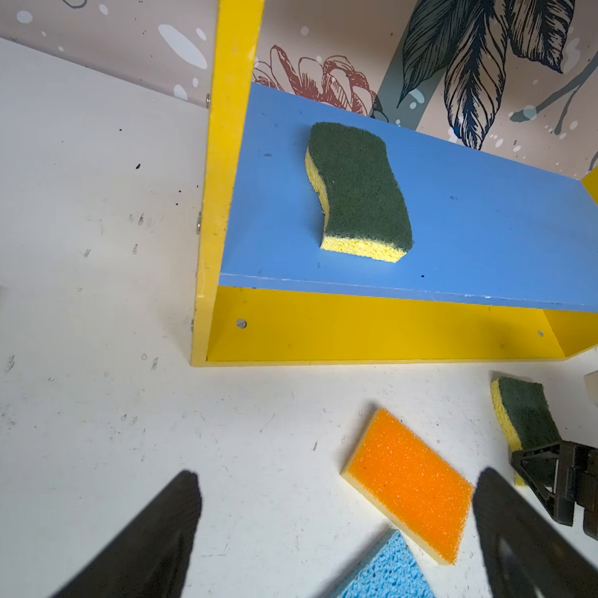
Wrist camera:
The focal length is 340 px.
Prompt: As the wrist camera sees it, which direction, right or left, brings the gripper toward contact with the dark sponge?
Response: Right

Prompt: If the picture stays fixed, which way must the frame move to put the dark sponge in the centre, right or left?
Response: Right

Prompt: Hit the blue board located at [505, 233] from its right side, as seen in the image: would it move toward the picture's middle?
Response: Yes

